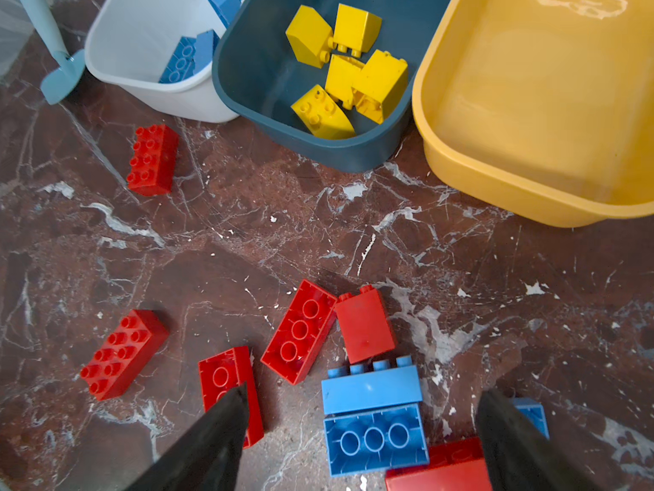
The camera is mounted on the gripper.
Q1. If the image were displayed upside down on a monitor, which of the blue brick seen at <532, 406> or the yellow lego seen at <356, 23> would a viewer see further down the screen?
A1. The yellow lego.

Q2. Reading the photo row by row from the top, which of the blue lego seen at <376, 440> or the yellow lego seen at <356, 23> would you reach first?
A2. The yellow lego.

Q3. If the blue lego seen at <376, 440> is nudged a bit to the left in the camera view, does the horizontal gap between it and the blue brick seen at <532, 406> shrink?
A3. No.

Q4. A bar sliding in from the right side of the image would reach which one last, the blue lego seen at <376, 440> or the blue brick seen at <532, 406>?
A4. The blue lego.

